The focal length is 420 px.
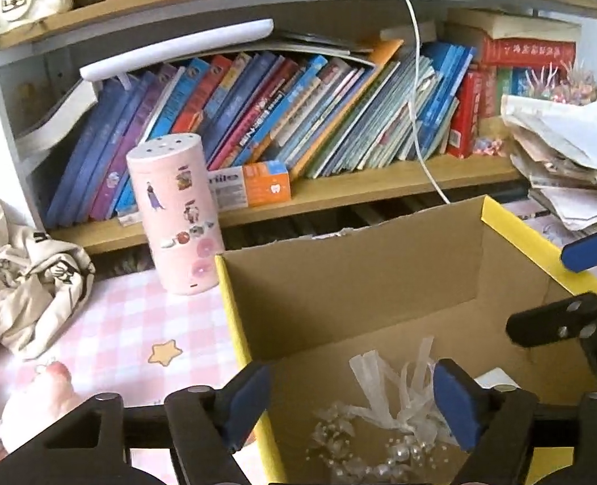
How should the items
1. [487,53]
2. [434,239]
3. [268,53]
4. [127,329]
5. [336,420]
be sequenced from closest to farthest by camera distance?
[336,420] < [434,239] < [127,329] < [268,53] < [487,53]

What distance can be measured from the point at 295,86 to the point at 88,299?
383 millimetres

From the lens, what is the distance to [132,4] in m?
0.396

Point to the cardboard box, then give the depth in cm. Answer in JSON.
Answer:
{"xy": [369, 273], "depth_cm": 35.6}

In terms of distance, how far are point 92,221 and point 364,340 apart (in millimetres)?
433

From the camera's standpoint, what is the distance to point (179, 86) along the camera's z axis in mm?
519

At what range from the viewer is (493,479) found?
57 millimetres

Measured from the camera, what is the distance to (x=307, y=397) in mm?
335

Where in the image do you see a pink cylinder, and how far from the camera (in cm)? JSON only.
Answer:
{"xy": [179, 216], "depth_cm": 42.8}

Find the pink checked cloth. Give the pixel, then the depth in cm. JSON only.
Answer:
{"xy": [125, 329], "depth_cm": 43.5}

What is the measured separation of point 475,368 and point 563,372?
0.081 m

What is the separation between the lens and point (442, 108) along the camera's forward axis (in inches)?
23.69

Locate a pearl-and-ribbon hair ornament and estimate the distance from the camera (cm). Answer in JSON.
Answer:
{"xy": [389, 420], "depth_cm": 28.3}

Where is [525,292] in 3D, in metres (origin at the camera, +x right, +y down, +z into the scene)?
(0.191, 0.042, 0.322)

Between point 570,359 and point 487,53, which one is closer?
point 570,359

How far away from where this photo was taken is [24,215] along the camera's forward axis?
45.8 cm

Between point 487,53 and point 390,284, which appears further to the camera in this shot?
point 487,53

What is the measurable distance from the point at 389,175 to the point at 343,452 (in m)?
0.426

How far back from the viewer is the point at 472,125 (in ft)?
2.049

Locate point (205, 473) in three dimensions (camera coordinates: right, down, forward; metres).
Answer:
(-0.017, 0.040, 0.065)

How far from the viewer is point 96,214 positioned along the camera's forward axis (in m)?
0.571

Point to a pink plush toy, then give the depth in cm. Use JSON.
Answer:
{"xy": [34, 403], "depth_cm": 25.5}
